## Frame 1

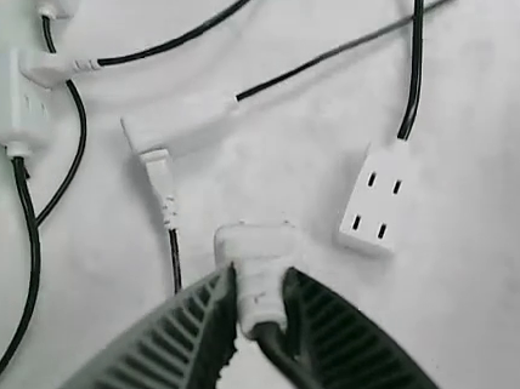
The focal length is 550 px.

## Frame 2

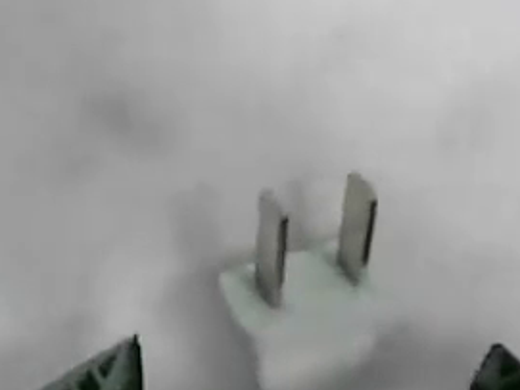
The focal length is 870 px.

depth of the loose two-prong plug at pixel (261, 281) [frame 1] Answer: ~0.13m
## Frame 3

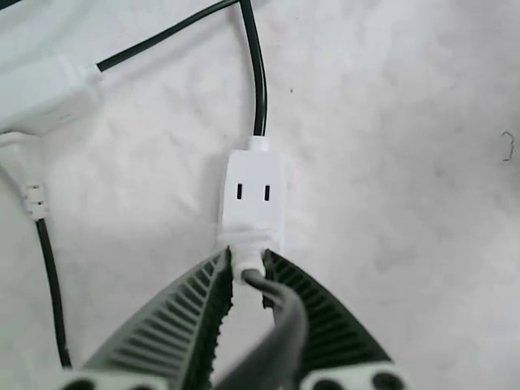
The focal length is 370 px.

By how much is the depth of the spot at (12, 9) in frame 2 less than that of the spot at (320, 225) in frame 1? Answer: 0.13m
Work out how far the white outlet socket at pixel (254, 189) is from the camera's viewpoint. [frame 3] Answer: ~0.17m
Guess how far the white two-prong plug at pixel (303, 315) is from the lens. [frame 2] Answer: ~0.14m
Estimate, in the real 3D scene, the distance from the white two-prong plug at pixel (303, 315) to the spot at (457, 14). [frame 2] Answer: ~0.05m
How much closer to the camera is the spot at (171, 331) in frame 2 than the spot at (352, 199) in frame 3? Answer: 0.02m
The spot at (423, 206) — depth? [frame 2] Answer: ~0.15m
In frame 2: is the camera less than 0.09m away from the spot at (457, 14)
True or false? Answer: False
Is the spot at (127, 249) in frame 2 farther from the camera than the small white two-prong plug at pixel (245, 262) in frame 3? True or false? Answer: True
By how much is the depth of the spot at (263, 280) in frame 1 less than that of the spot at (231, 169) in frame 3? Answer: 0.04m
